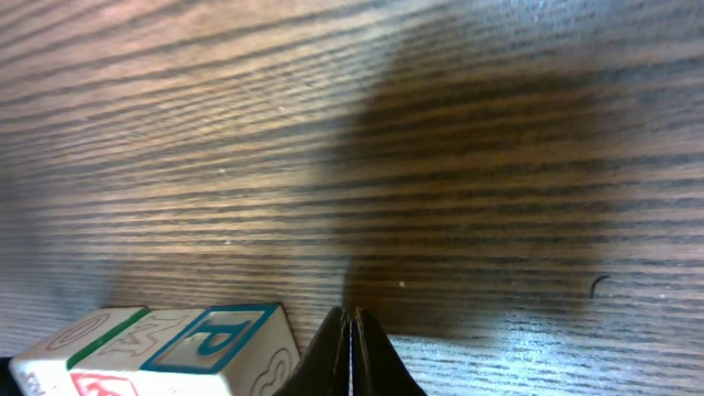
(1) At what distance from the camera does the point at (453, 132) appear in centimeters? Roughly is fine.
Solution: around 8 centimetres
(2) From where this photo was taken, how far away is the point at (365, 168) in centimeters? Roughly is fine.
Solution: around 9 centimetres
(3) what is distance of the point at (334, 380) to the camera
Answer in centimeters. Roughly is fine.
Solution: around 6 centimetres
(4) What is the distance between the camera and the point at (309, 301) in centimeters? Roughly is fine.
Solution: around 10 centimetres
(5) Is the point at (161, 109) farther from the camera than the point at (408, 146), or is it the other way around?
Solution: the point at (161, 109)
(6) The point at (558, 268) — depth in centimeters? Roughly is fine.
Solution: around 8 centimetres
